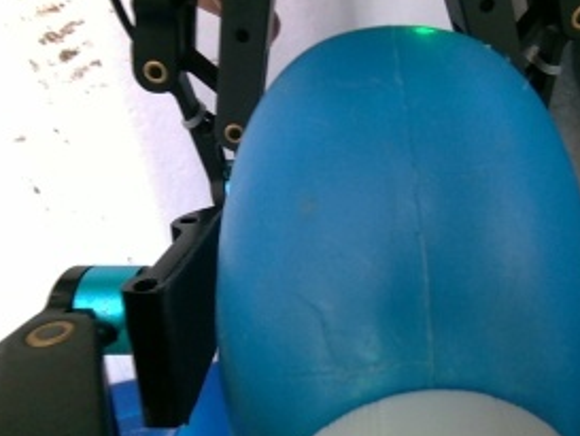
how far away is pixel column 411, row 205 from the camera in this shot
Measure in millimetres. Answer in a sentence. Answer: Pixel column 411, row 205 appears at a camera distance of 63 mm.
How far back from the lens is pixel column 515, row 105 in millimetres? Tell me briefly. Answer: Pixel column 515, row 105 is at a depth of 67 mm.
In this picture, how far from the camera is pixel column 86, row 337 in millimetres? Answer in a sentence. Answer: The z-distance from the camera to pixel column 86, row 337 is 73 mm.
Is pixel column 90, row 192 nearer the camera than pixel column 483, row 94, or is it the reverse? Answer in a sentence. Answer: When pixel column 90, row 192 and pixel column 483, row 94 are compared by distance to the camera, the closer is pixel column 483, row 94.
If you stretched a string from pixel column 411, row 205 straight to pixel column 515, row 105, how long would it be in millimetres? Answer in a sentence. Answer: The distance from pixel column 411, row 205 to pixel column 515, row 105 is 24 mm.
